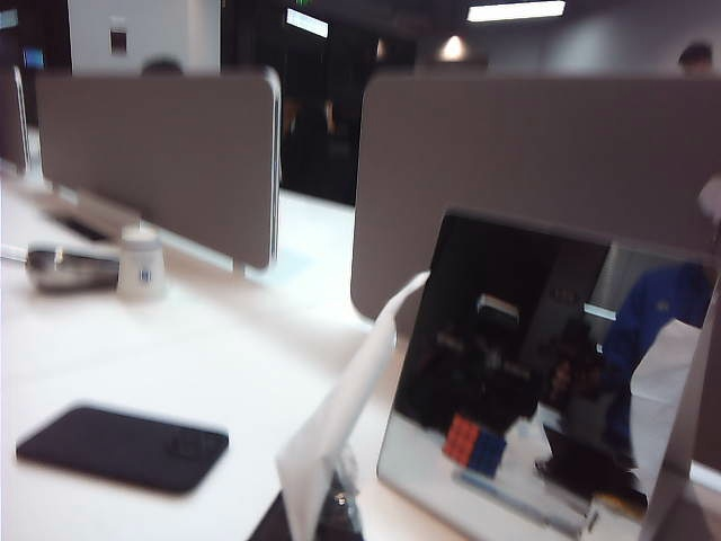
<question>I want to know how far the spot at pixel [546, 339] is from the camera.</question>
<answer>0.37 m</answer>
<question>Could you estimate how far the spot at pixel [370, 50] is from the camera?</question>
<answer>4.67 m</answer>
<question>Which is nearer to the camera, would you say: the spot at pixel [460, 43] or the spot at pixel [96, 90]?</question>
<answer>The spot at pixel [96, 90]</answer>
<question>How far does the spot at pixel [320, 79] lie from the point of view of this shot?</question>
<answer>4.51 m</answer>
